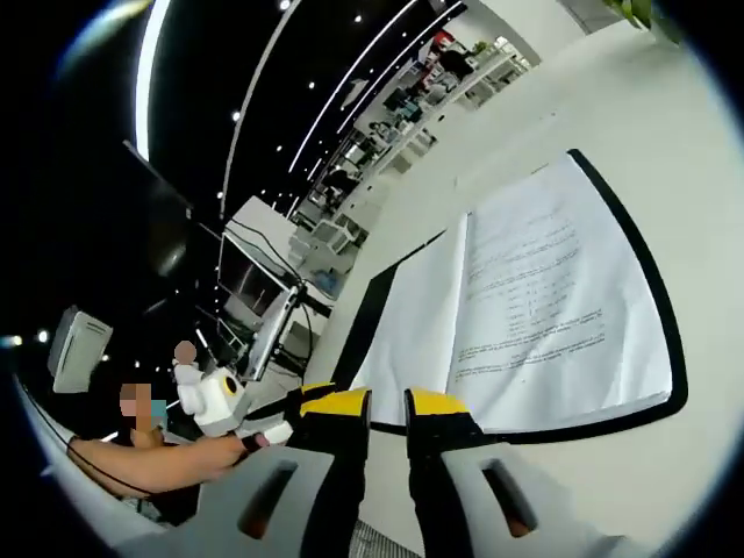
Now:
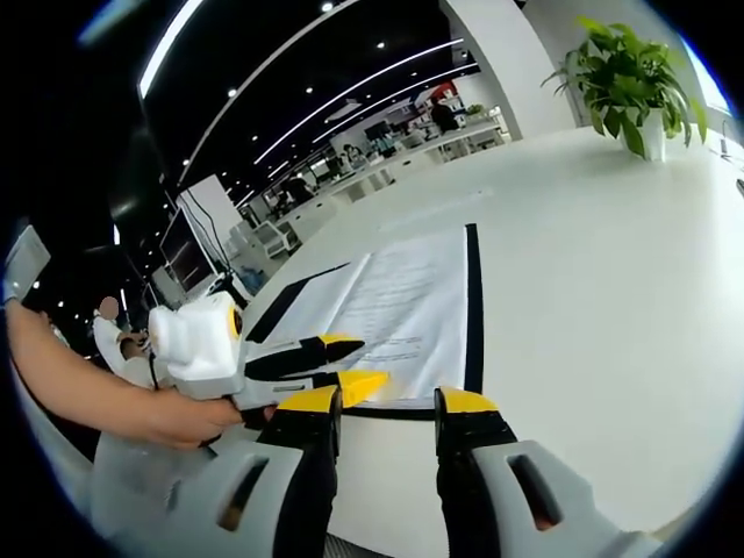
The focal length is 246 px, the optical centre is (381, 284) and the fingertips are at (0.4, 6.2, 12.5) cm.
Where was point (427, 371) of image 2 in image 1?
[628, 361]
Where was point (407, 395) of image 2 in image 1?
[613, 401]
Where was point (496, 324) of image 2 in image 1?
[676, 274]
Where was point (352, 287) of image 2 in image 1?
[466, 261]
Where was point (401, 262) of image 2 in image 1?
[516, 213]
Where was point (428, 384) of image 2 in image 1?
[636, 380]
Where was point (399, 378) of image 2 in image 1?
[589, 378]
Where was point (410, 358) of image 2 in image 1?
[595, 345]
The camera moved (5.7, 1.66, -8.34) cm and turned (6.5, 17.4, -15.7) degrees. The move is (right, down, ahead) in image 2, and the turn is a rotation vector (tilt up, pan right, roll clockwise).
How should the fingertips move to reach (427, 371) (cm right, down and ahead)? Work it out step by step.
In image 1: (628, 361)
Lens distortion: too large to triangulate
Estimated depth ≈ 19.1 cm
Right of the camera ≈ 3.8 cm
Down from the camera ≈ 7.1 cm
Offset = (right, down, depth) − fingertips = (3.8, 7.1, 19.1) − (0.4, 6.2, 12.5) = (3.4, 0.9, 6.6) cm
Would the fingertips close on that exact spot? no
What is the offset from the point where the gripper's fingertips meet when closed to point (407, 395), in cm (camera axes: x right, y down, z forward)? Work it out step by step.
In image 1: (613, 401)
Lens distortion: too large to triangulate
Estimated depth ≈ 18.2 cm
Right of the camera ≈ 2.1 cm
Down from the camera ≈ 8.9 cm
Offset = (right, down, depth) − fingertips = (2.1, 8.9, 18.2) − (0.4, 6.2, 12.5) = (1.7, 2.7, 5.7) cm
Would the fingertips close on that exact spot? no
